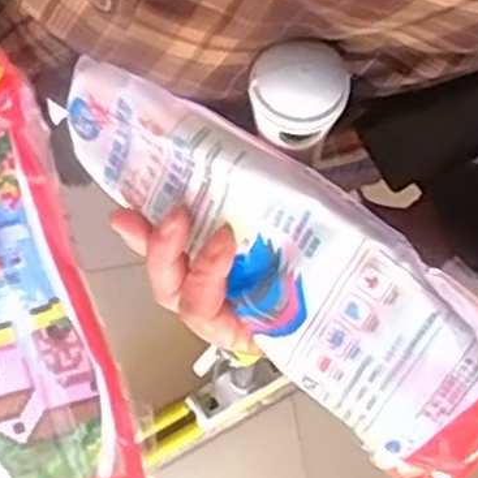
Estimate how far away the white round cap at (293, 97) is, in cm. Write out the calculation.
Opposite edges: (299, 41), (299, 154)
Physical size ≈ 4.1 cm
Apparent size = 154 - 41 = 113 px
Focal length ≈ 900 px
Depth = focal length × physical size / apparent size = 900 × 4.1 / 113 = 32.7 cm
